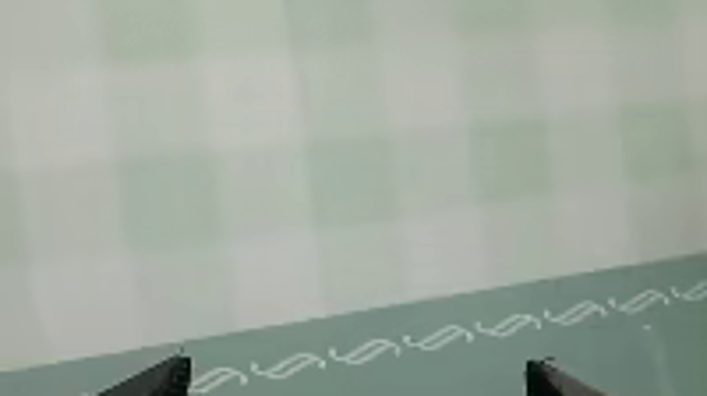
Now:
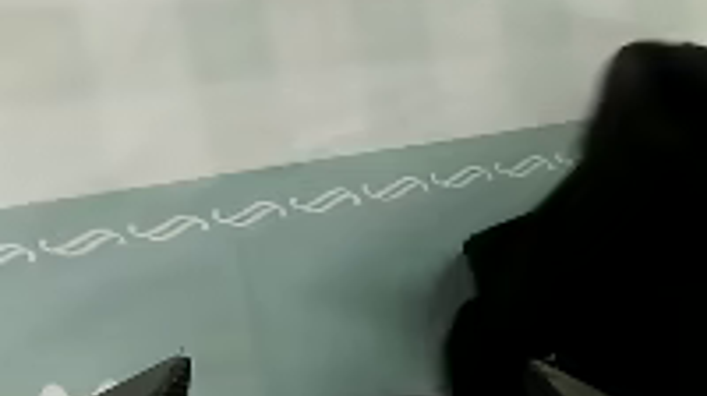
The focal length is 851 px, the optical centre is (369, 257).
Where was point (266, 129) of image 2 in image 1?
[384, 268]
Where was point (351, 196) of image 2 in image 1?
[464, 333]
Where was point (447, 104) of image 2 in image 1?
[562, 240]
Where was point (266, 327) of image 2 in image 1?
out of view
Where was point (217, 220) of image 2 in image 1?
[334, 358]
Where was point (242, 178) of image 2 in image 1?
[359, 317]
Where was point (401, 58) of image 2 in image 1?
[518, 195]
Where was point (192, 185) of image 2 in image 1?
[311, 324]
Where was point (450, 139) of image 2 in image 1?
[564, 275]
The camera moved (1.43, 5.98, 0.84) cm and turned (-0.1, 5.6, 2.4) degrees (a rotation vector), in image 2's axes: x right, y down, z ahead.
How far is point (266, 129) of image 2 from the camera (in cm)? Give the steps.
Match in image 1: (384, 268)
Lens distortion: small
Corrected for the turn = (384, 268) rotated by (0.1, -5.6, -2.4) degrees = (301, 268)
Shift in y = 268 - 129 = 139 px
Pixels from centre = 268 - 257 = 11 px
Depth = (focal length * move down - pixels from centre * move ahead) / shift = (851 * 5.98 - 11 * 0.84) / 139 = (5088.98 - 9.24) / 139 = 5079.74 / 139 = 36.5 cm
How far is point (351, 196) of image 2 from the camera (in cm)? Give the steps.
Match in image 1: (464, 333)
Lens distortion: small
Corrected for the turn = (464, 333) rotated by (0.1, -5.6, -2.4) degrees = (383, 329)
Shift in y = 329 - 196 = 133 px
Pixels from centre = 329 - 257 = 72 px
Depth = (focal length * move down - pixels from centre * move ahead) / shift = (851 * 5.98 - 72 * 0.84) / 133 = (5088.98 - 60.48) / 133 = 5028.5 / 133 = 37.8 cm
